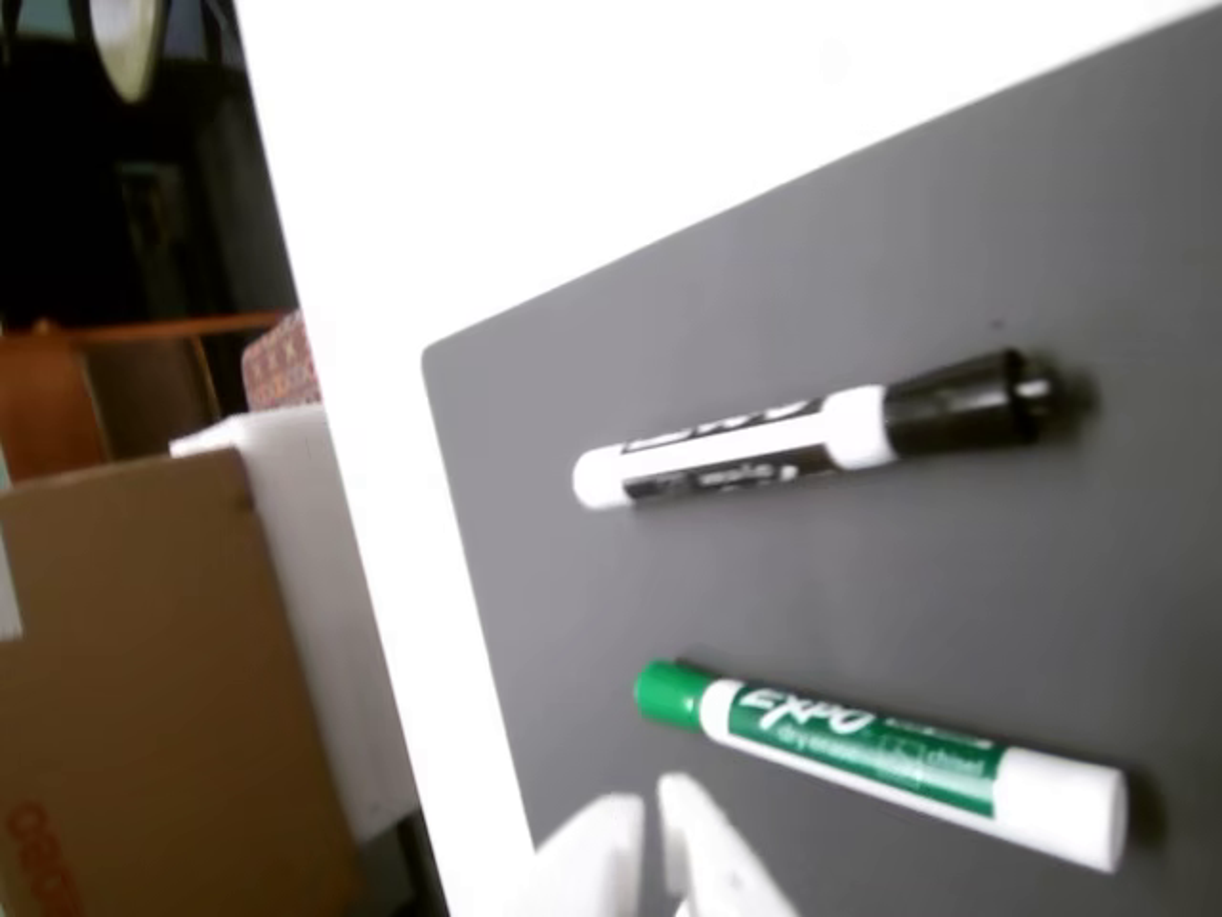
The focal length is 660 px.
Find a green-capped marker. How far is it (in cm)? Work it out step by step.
Pixel: (877, 742)
Opposite edges: (643, 672), (1127, 825)
Span in pixels = √((1127 − 643)² + (825 − 672)²) = 508 px
Physical span ≈ 11.7 cm
Depth = focal length × physical span ÷ span in pixels = 660 × 11.7 ÷ 508 = 15.2 cm
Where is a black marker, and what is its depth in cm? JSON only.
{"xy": [823, 442], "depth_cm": 14.1}
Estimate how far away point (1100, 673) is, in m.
0.128
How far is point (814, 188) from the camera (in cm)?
15.0
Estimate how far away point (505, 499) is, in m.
0.262
